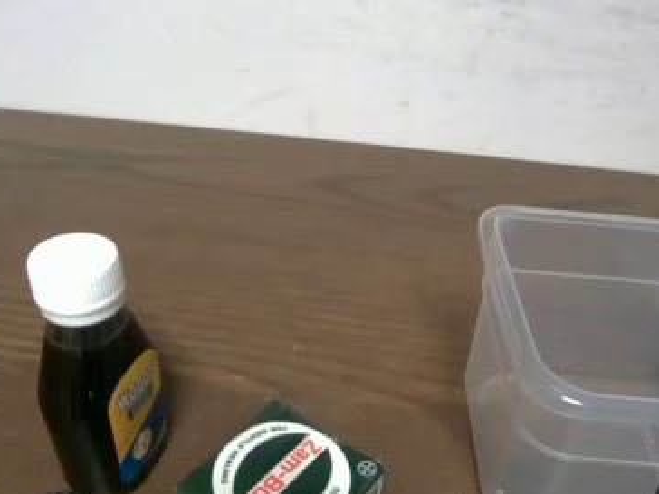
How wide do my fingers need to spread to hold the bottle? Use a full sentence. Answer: Width-wise, the bottle comes in at 0.043 metres.
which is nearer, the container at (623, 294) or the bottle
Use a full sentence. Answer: Comparing the container at (623, 294) with the bottle, the nearer to the camera is the bottle.
